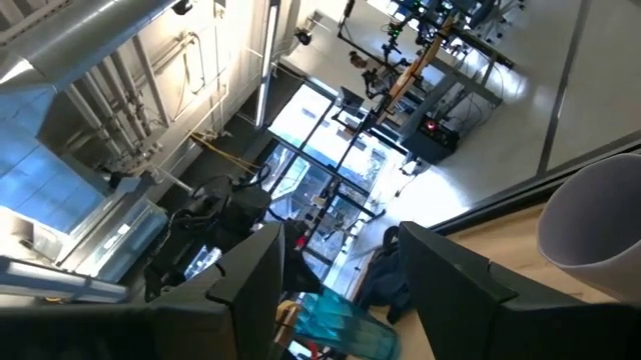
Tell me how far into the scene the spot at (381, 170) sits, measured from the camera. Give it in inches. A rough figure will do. 198in
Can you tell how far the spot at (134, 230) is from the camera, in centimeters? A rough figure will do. 400cm
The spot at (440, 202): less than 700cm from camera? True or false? true
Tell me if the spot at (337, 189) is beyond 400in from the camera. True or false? false
